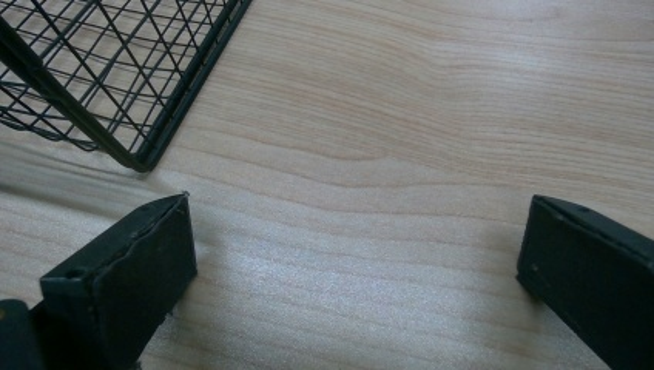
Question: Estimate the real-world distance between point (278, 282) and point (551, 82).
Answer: 12.4 cm

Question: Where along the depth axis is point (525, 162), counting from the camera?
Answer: 11.1 cm

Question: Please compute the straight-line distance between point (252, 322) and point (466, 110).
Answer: 10.0 cm

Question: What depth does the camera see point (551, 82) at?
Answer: 12.7 cm

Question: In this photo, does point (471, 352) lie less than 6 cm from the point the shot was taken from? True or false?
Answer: false

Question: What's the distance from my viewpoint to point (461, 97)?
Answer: 12.4 cm

